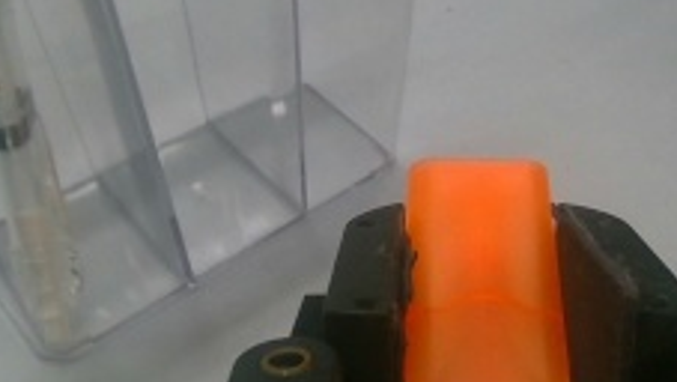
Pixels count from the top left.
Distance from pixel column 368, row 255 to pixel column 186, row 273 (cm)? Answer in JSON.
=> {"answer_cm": 10.9}
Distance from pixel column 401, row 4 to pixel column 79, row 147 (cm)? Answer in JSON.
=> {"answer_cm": 9.0}
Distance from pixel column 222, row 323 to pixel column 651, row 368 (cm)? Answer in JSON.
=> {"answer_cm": 13.6}
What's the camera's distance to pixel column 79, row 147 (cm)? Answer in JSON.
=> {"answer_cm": 14.0}
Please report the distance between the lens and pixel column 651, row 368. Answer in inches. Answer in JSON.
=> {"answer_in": 2.7}
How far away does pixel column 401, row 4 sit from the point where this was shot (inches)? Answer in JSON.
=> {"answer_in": 7.0}
